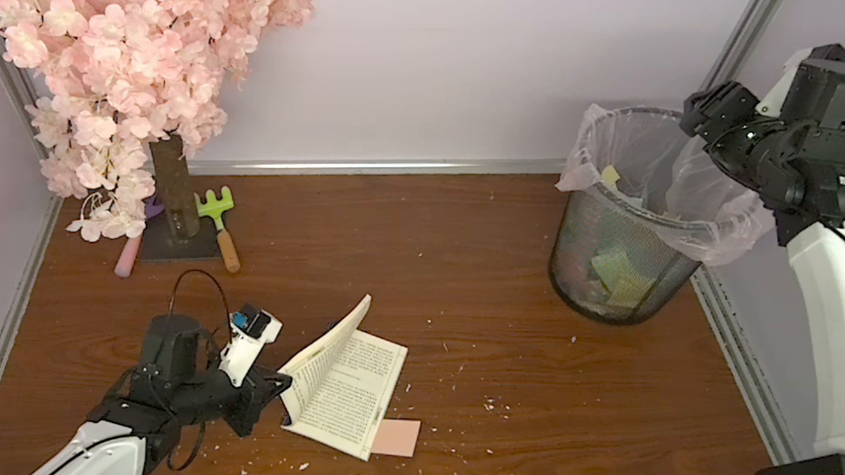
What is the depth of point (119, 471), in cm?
58.3
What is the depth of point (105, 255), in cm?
111.1
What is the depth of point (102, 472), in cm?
56.0
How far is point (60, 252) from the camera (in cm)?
110.3
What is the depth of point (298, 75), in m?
1.388
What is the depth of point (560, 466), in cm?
86.9
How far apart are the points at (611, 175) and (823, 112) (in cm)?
47.1
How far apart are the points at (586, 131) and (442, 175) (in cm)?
35.7
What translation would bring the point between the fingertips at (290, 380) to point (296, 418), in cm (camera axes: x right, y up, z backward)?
0.6, -6.1, -3.5
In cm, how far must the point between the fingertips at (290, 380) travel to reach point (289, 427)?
9.2
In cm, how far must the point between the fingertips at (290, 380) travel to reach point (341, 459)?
13.8
